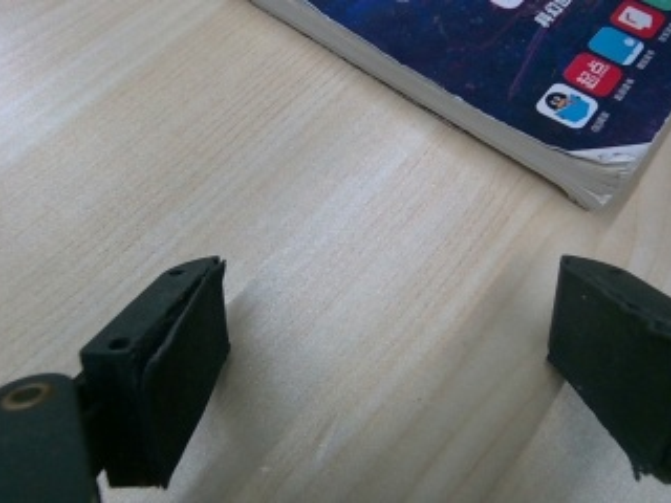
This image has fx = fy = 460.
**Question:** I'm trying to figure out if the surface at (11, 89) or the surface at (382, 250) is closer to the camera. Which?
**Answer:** the surface at (382, 250)

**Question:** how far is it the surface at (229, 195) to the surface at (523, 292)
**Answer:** 78 mm

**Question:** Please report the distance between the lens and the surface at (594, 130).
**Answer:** 110 mm

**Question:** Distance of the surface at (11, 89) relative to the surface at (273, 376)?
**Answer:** 116 mm

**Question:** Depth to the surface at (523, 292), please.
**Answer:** 108 mm

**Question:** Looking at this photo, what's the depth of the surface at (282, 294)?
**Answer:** 110 mm

